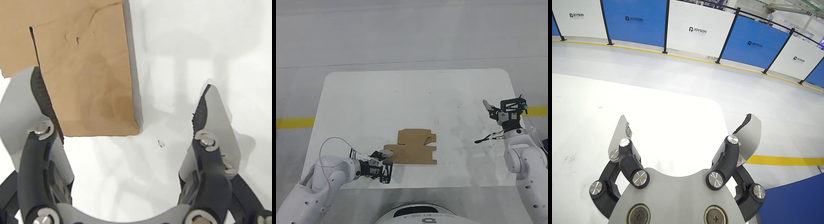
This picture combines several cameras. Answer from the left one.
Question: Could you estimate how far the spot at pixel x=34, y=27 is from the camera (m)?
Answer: Roughly 0.168 metres from the viewpoint.

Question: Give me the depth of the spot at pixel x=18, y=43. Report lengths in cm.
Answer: Around 17.9 centimetres.

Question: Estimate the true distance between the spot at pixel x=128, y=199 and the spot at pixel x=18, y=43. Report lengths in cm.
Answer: It comes to 16.6 centimetres.

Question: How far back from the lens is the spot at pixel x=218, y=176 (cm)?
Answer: 8.2 centimetres.

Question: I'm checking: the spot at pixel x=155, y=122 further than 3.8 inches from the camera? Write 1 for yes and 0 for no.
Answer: 1

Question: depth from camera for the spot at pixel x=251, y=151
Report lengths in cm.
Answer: Estimated at 13.3 centimetres.

